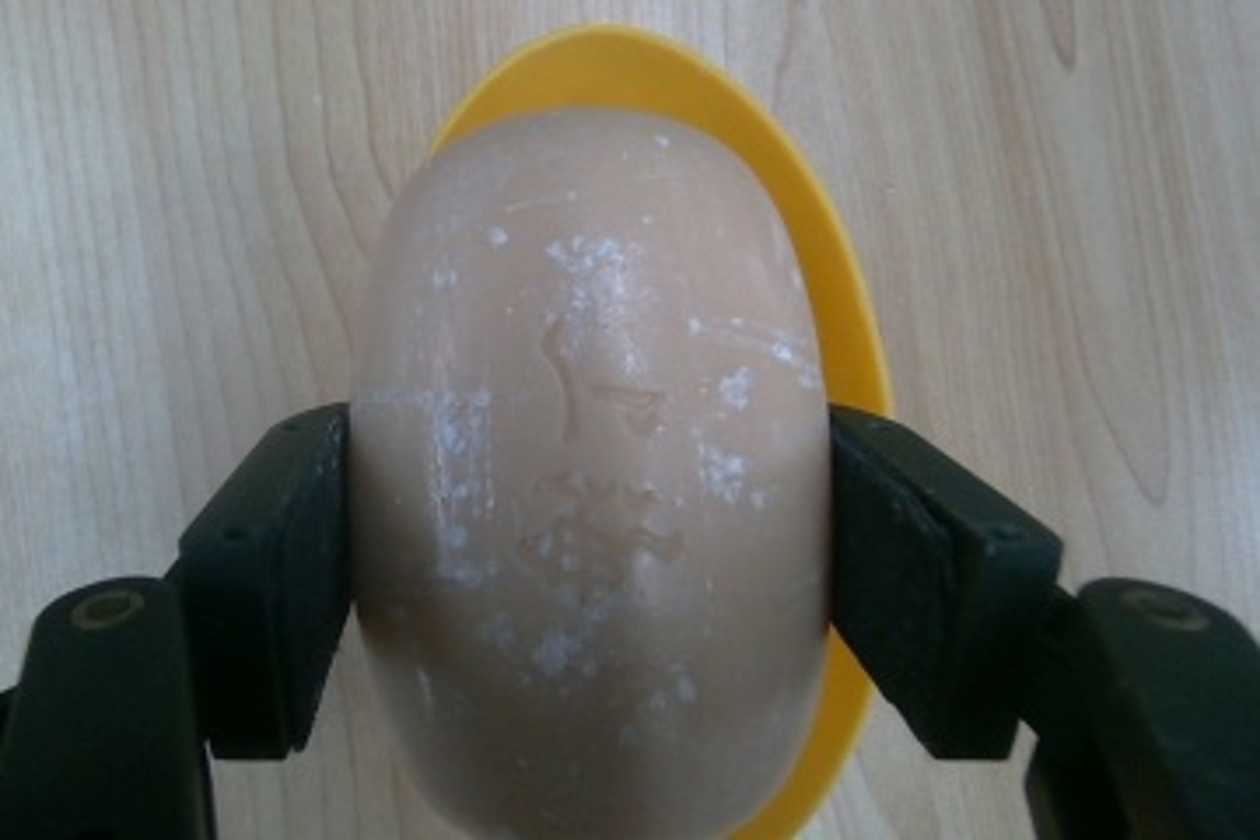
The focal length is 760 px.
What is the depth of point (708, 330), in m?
0.072
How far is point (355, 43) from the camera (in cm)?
16.9
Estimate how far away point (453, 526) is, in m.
0.071
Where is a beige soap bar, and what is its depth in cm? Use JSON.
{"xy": [589, 453], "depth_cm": 7.0}
